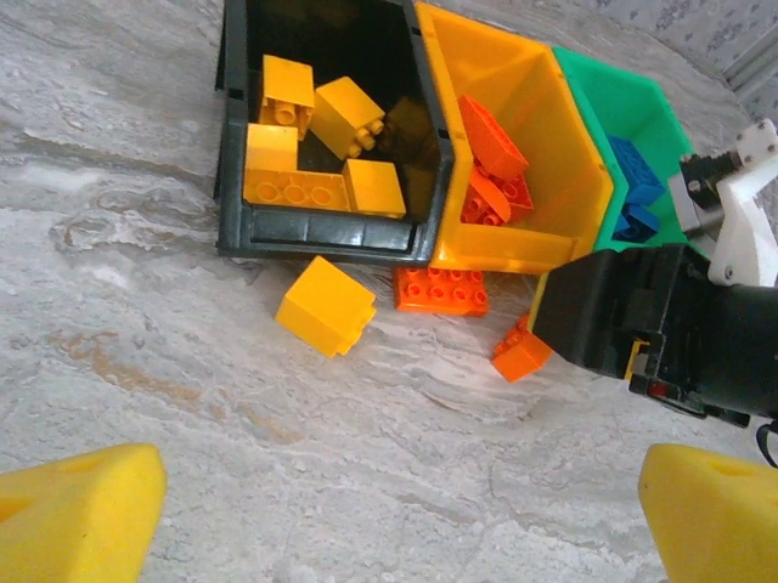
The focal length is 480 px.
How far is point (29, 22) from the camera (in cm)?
28.8
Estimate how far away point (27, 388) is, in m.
0.204
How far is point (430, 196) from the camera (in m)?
0.269
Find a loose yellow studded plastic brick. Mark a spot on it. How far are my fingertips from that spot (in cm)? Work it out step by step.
Where the fingertips would meet: at (401, 471), depth ≈ 9.3 cm
Loose yellow studded plastic brick: at (325, 306), depth ≈ 24.3 cm
Forward = object depth − fingertip depth = 24.3 − 9.3 = 15.0 cm
Right of the fingertips ≈ -3.7 cm
Down from the fingertips ≈ -2.8 cm
Distance = √(forward² + right² + down²) = √(15.0² + (-3.7)² + (-2.8)²) = 15.7 cm
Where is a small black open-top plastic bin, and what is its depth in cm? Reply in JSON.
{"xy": [322, 233], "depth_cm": 25.7}
